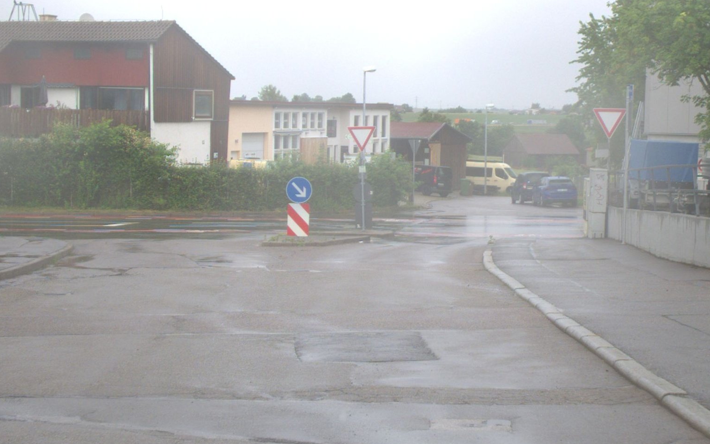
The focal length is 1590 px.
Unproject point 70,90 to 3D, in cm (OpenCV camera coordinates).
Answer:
(-1370, -628, 7697)

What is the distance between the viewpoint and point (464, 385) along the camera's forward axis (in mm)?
12338

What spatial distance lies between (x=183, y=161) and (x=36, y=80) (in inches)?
599

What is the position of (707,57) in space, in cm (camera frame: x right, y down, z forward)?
(819, -378, 3679)

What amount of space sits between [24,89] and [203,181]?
16749mm

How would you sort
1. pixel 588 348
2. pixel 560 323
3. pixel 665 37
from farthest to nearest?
pixel 665 37, pixel 560 323, pixel 588 348

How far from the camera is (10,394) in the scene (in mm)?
11605

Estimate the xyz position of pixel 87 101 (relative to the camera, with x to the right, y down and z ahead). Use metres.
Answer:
(-12.83, -5.75, 76.67)

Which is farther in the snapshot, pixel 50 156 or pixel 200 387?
pixel 50 156

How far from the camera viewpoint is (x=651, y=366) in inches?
496

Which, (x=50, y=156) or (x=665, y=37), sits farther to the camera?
(x=50, y=156)

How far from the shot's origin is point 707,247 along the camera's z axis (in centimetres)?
2511

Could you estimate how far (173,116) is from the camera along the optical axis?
7379cm

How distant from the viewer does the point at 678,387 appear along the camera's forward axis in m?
11.4

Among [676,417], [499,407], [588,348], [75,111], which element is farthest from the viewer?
[75,111]

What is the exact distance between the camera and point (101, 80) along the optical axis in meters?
76.1

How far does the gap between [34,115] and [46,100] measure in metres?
4.71

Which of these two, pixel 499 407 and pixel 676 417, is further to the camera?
pixel 499 407

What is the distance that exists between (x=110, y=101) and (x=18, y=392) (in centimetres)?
6906

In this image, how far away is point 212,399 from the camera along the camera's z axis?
11.5 m

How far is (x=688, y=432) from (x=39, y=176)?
58427 mm

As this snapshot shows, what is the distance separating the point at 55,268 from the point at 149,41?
4679 centimetres

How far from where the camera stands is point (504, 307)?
19.3 m
